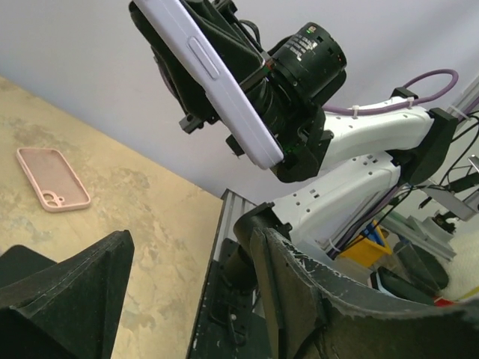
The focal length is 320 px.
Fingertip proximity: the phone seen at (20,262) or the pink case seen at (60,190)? The phone.
